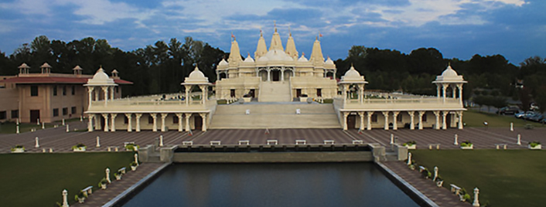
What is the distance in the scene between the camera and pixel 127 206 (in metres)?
20.8

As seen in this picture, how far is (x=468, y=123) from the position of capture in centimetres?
4819

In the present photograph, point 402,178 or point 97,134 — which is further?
point 97,134

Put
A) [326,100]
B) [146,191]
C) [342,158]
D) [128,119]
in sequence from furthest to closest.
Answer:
[326,100]
[128,119]
[342,158]
[146,191]

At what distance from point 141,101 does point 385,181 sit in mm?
28116

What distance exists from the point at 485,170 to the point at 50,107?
5039cm

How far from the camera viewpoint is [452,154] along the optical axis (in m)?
29.6

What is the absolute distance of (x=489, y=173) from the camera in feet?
80.4

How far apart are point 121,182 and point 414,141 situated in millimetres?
20937

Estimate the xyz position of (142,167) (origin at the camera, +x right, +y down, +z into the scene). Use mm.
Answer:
(-8137, 4032, 27656)

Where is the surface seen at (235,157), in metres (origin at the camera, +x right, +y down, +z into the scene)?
(-2.57, 3.68, 30.30)

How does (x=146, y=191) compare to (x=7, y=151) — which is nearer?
(x=146, y=191)

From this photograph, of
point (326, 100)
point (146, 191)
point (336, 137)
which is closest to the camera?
point (146, 191)

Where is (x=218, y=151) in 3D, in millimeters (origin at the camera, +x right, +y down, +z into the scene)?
(-3907, 3408, 31734)

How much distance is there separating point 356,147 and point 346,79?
48.7 ft

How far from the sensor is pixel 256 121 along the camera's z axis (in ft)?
151

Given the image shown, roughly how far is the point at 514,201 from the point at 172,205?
15.4m

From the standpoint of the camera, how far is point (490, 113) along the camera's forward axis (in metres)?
59.8

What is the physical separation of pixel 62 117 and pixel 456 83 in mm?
48553

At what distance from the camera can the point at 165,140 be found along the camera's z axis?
37.1m

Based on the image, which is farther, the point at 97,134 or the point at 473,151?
the point at 97,134

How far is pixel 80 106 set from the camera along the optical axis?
63.2 m

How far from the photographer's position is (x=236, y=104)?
2076 inches
